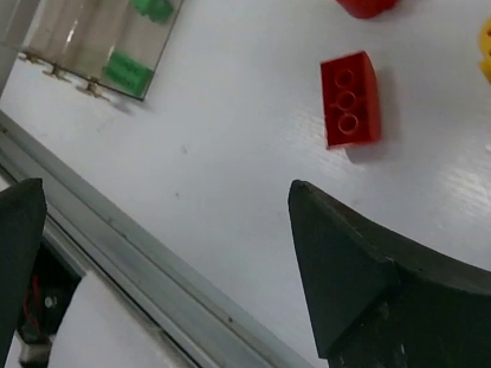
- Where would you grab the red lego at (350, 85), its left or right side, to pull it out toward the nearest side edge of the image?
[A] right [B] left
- A
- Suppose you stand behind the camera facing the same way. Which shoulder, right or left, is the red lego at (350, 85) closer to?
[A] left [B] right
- B
